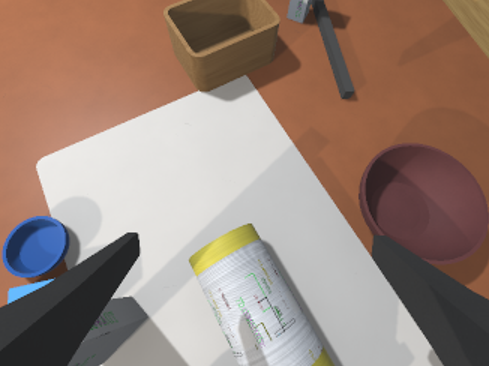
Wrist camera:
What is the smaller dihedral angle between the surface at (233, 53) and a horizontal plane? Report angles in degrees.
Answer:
About 89 degrees.
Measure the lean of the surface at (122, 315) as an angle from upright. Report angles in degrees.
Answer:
About 0 degrees.
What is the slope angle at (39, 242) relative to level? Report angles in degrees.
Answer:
About 0 degrees.
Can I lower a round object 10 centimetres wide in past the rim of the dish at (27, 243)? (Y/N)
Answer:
N.
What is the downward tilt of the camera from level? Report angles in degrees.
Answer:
About 71 degrees.
